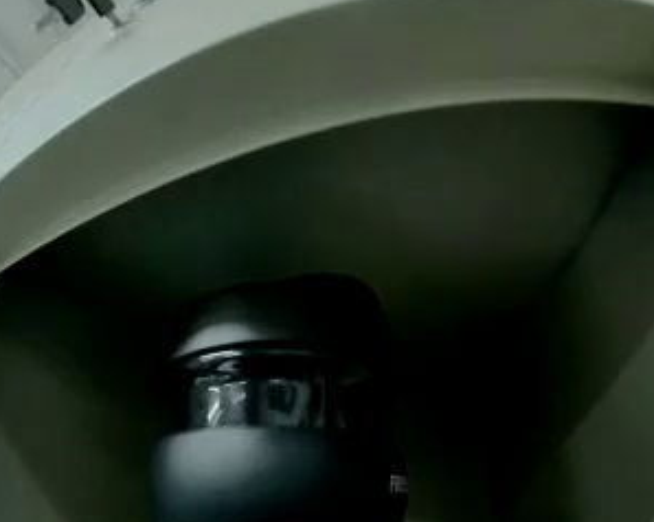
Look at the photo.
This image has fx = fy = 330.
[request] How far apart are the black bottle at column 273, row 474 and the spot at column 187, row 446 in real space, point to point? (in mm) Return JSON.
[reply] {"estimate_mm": 29}
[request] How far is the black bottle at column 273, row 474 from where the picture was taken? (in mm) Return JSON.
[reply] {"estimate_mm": 78}
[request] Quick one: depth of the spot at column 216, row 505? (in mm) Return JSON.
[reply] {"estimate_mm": 73}
